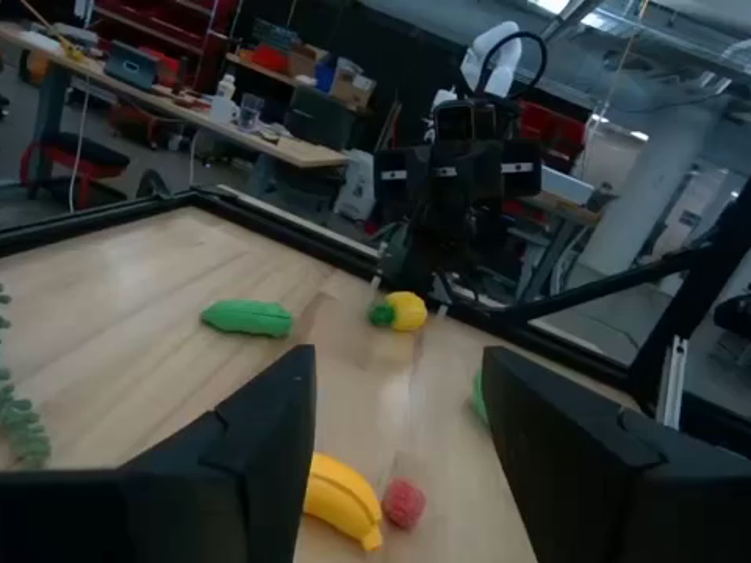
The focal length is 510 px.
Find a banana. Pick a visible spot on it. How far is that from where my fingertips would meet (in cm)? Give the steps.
Where the fingertips would meet: at (402, 375), depth ≈ 11.0 cm
Banana: at (340, 498), depth ≈ 30.5 cm
Forward = object depth − fingertip depth = 30.5 − 11.0 = 19.5 cm
Right of the fingertips ≈ -1.9 cm
Down from the fingertips ≈ 10.9 cm
Straight-line distance = √(forward² + right² + down²) = √(19.5² + (-1.9)² + 10.9²) = 22.4 cm
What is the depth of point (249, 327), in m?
0.48
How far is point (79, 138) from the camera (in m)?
2.56
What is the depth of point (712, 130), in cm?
453.2
